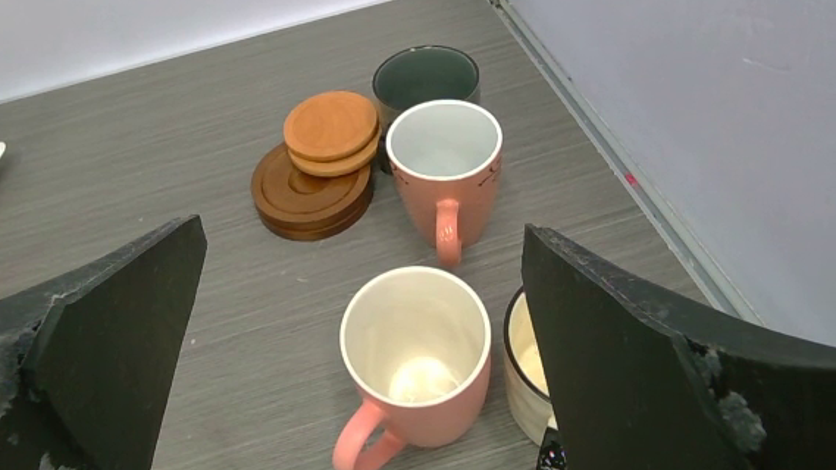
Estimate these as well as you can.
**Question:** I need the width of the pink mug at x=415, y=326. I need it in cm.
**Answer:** About 7.6 cm, judging by the image.

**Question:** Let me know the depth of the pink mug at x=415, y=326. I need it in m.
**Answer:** Around 0.362 m.

